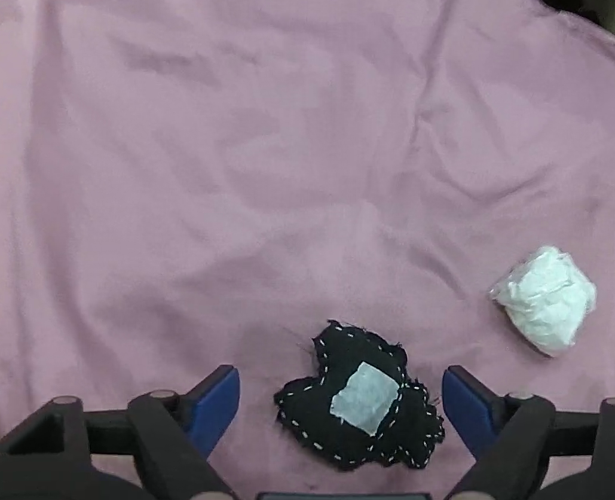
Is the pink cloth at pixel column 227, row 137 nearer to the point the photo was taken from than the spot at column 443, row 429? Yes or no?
no
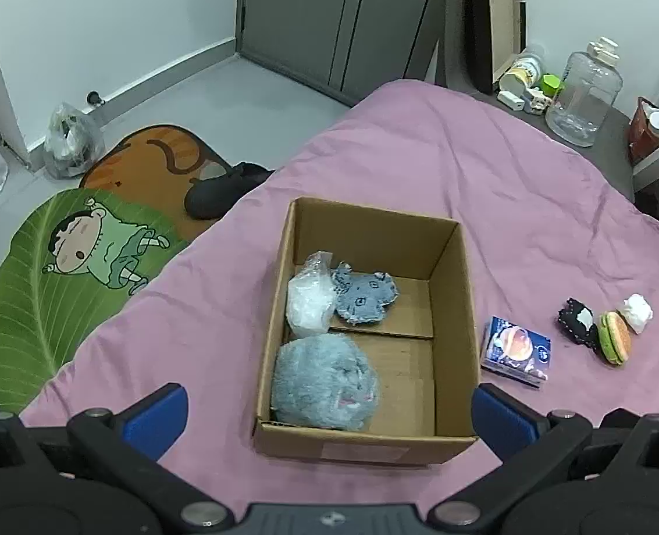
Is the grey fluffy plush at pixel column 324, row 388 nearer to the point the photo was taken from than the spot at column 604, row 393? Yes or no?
yes
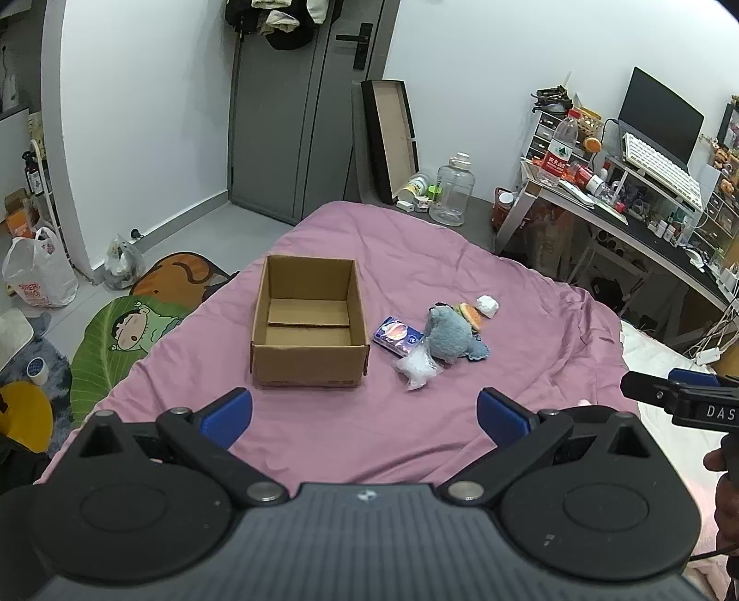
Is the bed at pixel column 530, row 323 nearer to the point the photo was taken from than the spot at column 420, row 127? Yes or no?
yes
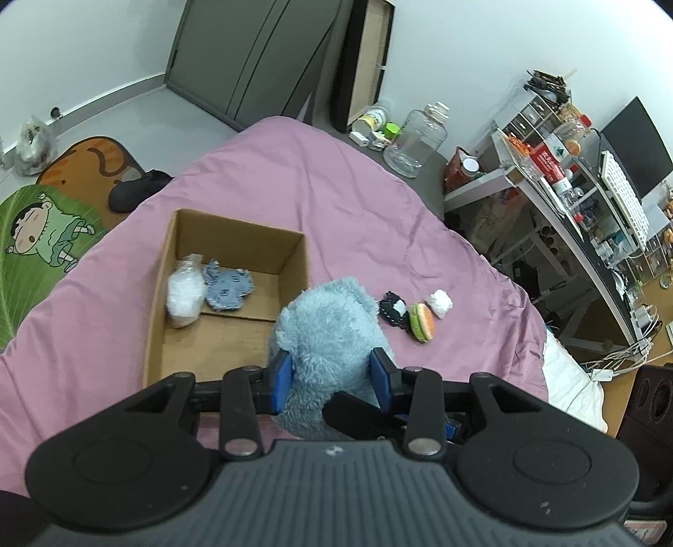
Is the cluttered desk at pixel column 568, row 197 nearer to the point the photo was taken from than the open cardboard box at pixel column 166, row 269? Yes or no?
no
